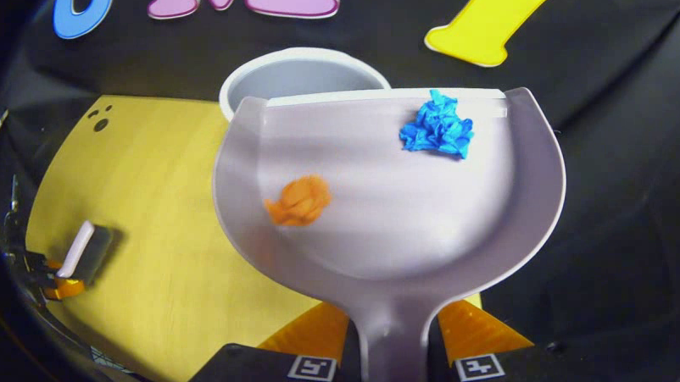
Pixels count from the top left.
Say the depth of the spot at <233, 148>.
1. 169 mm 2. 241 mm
1. 169 mm

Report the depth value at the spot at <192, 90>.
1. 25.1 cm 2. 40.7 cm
2. 40.7 cm

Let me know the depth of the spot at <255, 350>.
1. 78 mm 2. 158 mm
1. 78 mm

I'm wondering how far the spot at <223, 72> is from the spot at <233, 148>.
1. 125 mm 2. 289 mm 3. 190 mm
2. 289 mm

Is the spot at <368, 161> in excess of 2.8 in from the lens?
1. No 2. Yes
2. Yes

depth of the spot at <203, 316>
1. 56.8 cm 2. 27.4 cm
2. 27.4 cm

